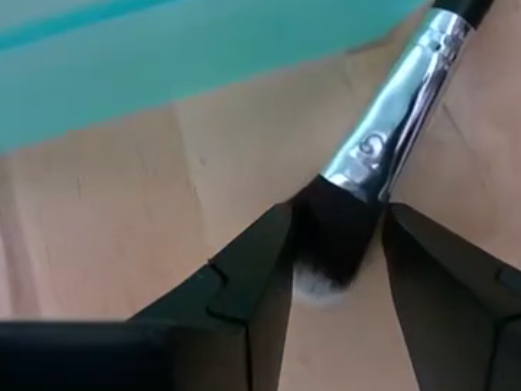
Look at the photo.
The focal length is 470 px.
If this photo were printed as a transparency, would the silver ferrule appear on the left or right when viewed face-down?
left
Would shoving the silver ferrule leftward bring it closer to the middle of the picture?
yes
